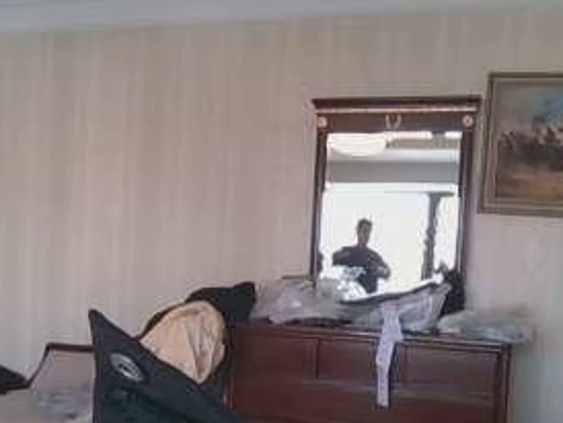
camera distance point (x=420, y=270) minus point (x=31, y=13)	-0.80 m
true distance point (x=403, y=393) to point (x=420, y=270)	0.67 m
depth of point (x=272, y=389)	3.37 m
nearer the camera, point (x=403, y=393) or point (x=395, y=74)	point (x=403, y=393)
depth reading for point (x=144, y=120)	4.20 m
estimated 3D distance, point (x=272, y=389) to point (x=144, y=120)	1.61 m
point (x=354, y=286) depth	3.64 m
